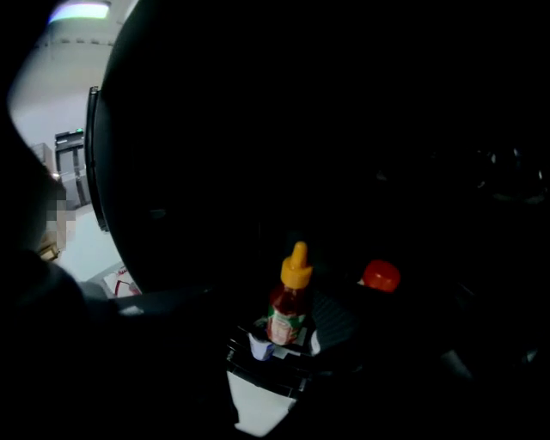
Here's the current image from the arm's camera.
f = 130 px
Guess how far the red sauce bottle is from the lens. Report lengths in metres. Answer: I'd say 0.124 m.
